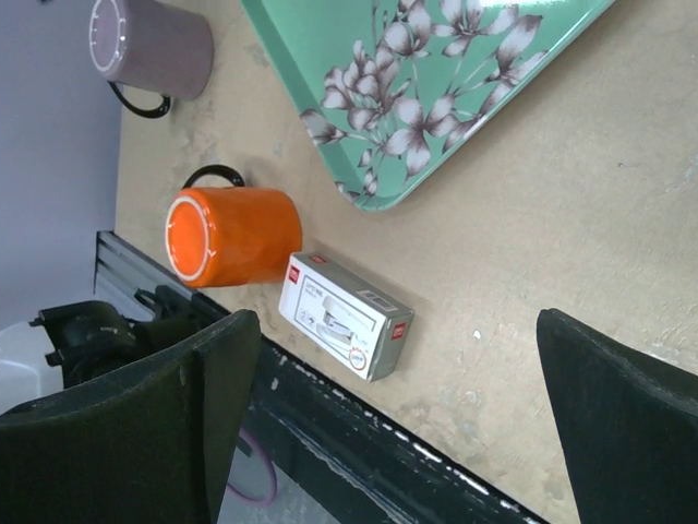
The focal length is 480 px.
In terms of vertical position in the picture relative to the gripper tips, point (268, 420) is further down.
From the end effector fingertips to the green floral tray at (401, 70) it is 24.6 cm.
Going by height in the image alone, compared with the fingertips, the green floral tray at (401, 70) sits higher.
